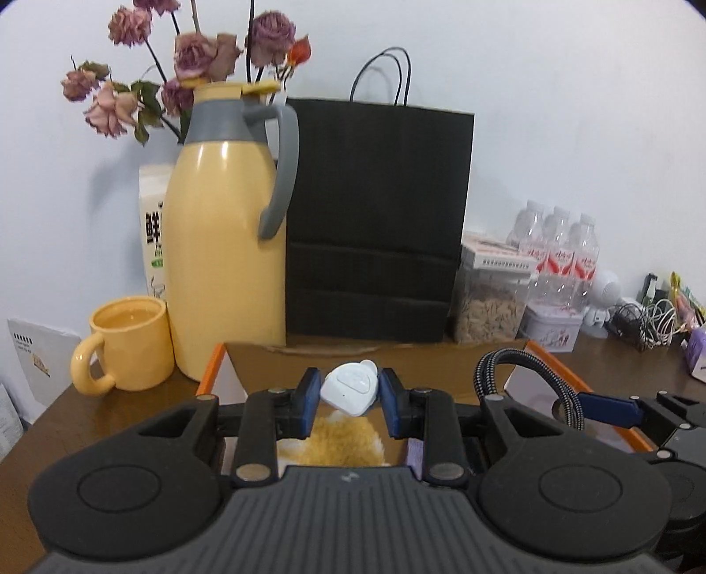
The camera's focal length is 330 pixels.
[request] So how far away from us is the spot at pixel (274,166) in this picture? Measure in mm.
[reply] 313 mm
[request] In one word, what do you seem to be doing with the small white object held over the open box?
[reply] Placing
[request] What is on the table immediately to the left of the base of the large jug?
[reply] It is a yellow mug.
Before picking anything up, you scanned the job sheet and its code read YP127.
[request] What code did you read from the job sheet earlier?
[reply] The code was YP127.
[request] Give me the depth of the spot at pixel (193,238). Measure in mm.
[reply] 279 mm
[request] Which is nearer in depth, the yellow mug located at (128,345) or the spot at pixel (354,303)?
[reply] the yellow mug located at (128,345)
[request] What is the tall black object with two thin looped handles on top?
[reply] It is a black shopping bag.
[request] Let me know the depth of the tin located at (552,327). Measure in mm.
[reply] 439 mm
